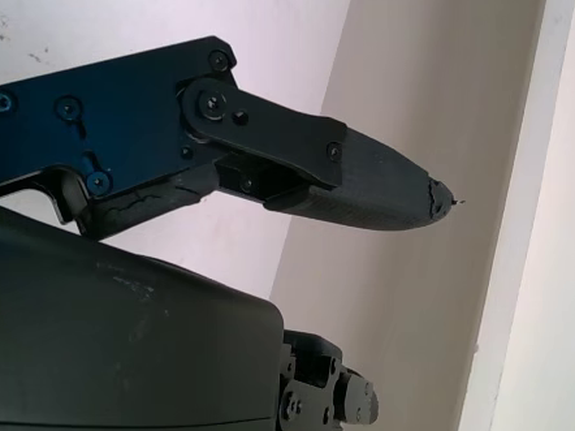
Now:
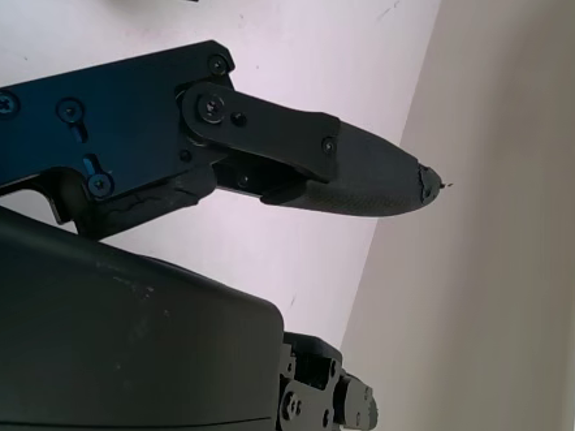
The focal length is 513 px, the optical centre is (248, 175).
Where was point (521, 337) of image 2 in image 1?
[465, 149]
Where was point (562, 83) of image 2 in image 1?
out of view
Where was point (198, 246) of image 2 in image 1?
hidden
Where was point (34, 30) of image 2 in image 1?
out of view
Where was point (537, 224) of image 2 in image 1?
[488, 45]
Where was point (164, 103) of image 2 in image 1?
on the gripper
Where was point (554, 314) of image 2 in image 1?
[496, 127]
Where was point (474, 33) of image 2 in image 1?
out of view
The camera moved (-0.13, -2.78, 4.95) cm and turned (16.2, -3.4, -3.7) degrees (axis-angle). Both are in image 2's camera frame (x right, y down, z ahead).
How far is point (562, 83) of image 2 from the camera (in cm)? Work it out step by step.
Match in image 1: out of view, so can't triangulate
Depth ≈ 99.9 cm
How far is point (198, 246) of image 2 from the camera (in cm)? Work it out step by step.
Match in image 1: hidden, so can't triangulate
Depth ≈ 34.2 cm
